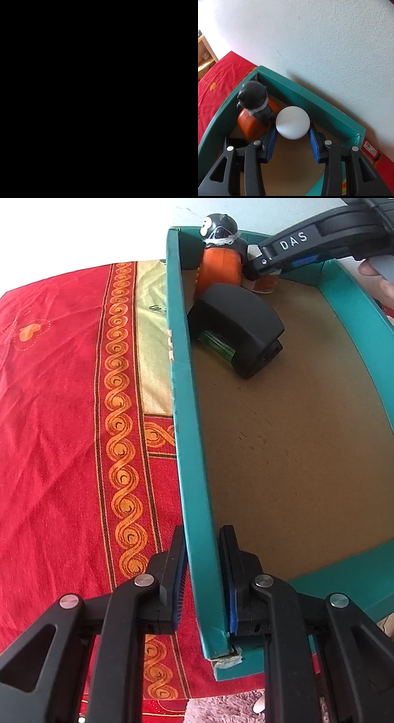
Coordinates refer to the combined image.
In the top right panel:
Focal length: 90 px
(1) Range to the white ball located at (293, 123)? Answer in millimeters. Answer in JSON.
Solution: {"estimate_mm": 103}
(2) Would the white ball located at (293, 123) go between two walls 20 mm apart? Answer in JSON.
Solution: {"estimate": false}
